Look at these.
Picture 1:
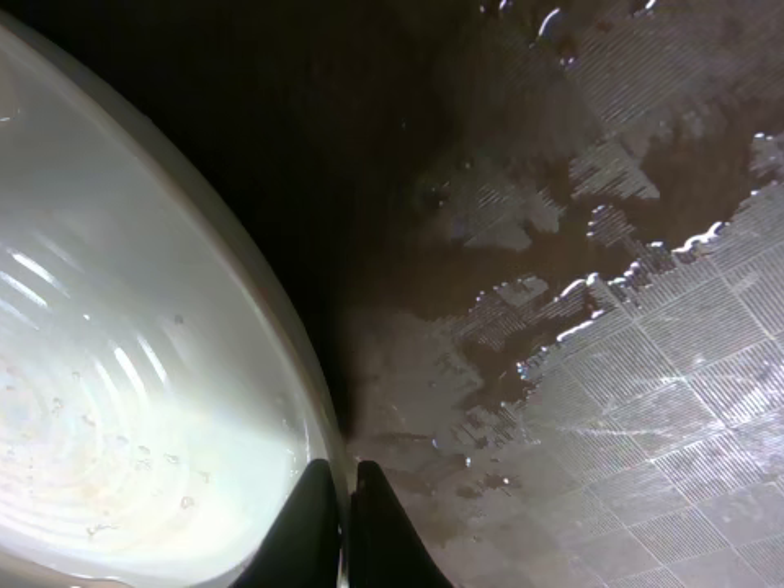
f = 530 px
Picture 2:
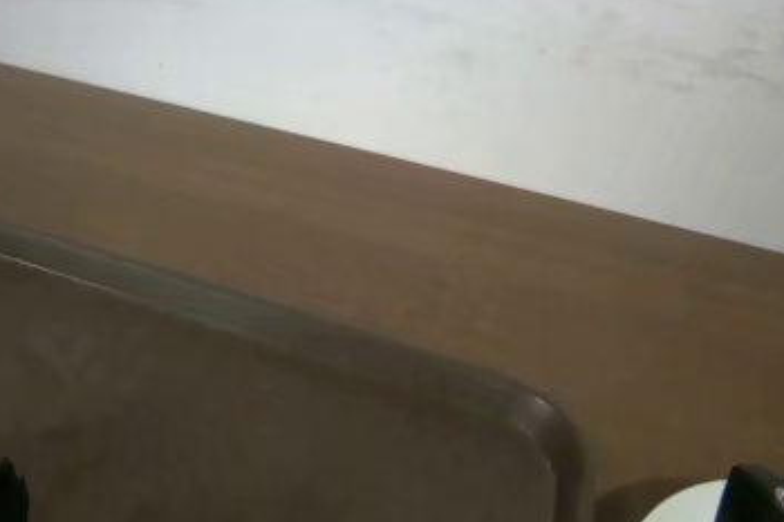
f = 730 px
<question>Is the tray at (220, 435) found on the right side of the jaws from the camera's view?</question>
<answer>No.</answer>
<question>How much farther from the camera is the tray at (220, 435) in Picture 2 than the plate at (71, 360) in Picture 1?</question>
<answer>20.7 cm.</answer>
